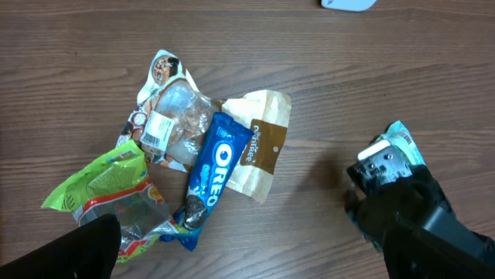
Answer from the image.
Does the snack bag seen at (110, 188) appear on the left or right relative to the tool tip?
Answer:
left
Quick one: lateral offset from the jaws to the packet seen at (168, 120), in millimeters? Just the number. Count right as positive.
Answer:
-105
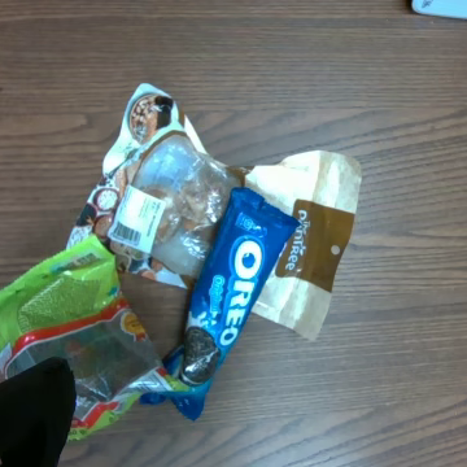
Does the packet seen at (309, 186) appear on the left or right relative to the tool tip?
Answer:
right
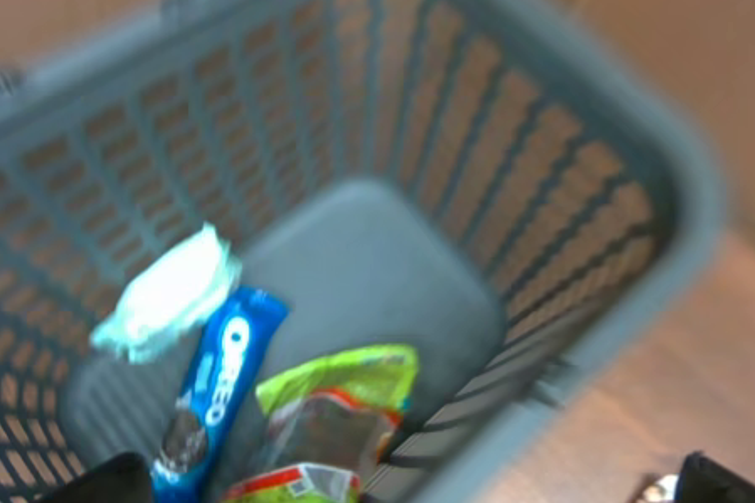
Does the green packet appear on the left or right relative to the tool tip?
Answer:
left
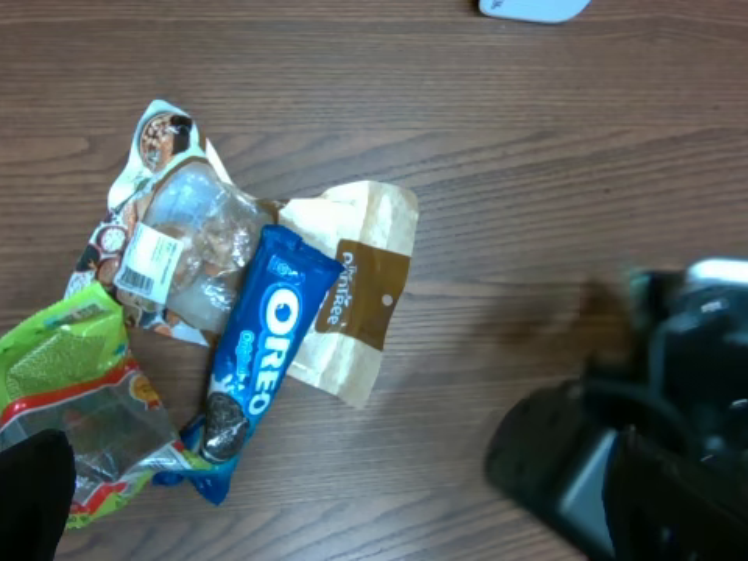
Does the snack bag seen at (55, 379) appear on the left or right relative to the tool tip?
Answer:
left
